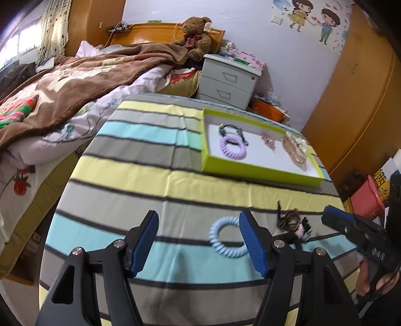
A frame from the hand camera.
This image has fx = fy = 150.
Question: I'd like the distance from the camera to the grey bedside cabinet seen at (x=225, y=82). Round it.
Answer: 0.91 m

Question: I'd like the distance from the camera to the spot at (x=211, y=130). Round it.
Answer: 0.31 m

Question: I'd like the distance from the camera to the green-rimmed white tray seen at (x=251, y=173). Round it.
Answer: 0.23 m

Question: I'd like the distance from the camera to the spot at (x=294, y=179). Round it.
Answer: 0.25 m

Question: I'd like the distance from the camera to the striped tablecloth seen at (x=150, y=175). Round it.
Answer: 0.21 m

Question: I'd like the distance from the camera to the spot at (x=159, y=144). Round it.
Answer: 0.25 m

